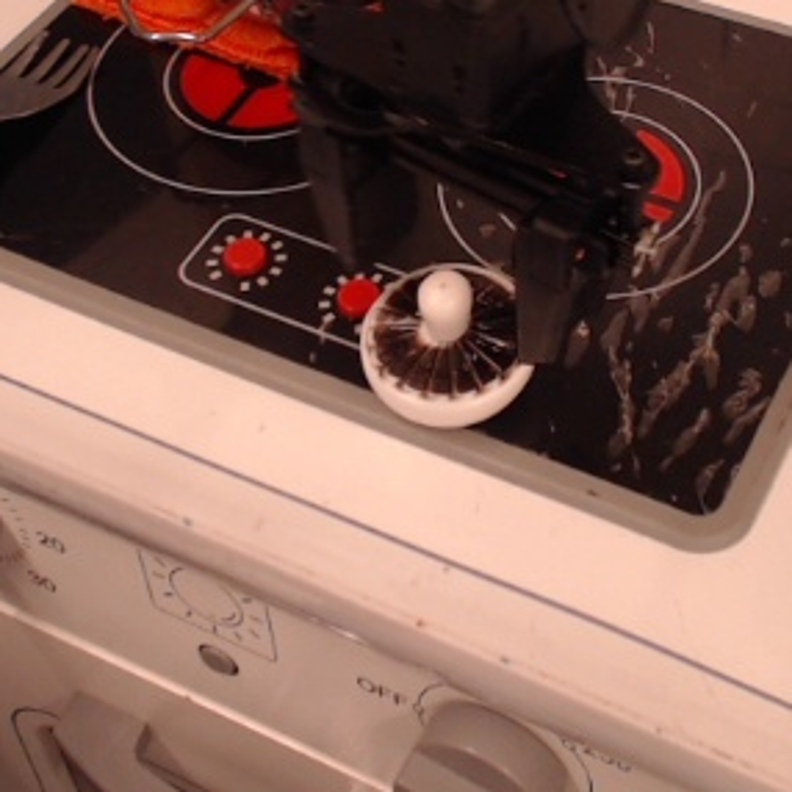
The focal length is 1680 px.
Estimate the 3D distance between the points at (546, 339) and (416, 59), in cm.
7.5
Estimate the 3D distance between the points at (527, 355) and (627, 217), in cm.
5.3
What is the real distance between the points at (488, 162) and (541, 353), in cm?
4.8
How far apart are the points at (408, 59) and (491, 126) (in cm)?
2.3
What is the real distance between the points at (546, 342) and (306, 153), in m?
0.074
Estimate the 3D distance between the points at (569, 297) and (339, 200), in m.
0.066
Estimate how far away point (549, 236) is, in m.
0.369
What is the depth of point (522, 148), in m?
0.365
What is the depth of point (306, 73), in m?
0.407
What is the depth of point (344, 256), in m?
0.426
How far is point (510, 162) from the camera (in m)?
0.388
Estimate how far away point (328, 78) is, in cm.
39.9
